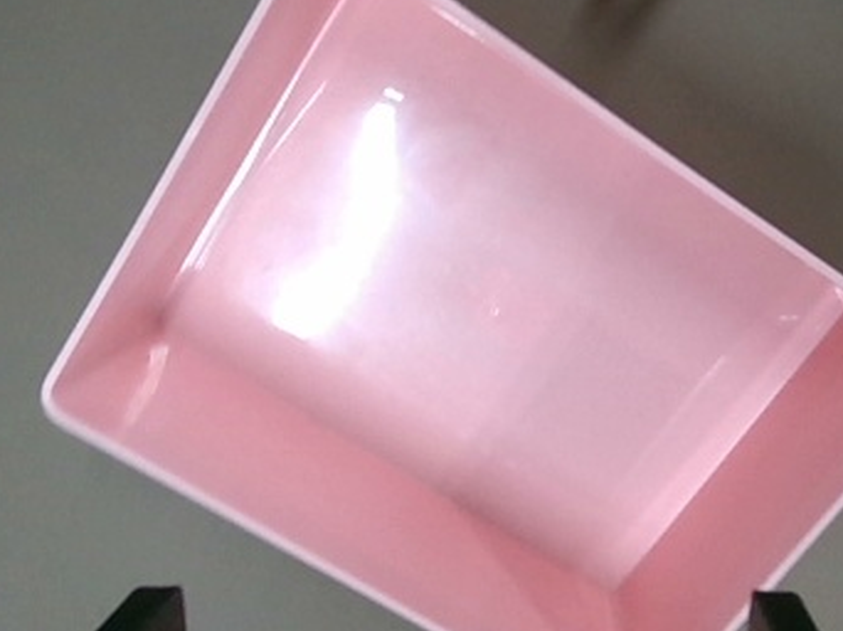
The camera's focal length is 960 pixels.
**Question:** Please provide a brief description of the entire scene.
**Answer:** A pink, rectangular, open container with a glossy interior rests at an angle on a plain grey surface. It appears to be empty, and a bright reflection of light is visible on its base. Dark tips, apparently those of the gripper, are visible at the lower left and lower right edges of the picture.

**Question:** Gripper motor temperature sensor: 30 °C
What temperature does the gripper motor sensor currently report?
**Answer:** 30 °C

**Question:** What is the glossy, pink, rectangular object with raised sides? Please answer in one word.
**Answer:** Container

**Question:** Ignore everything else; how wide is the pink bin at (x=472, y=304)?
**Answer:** Approx. 32.2 cm

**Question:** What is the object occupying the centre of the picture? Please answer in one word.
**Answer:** Bin

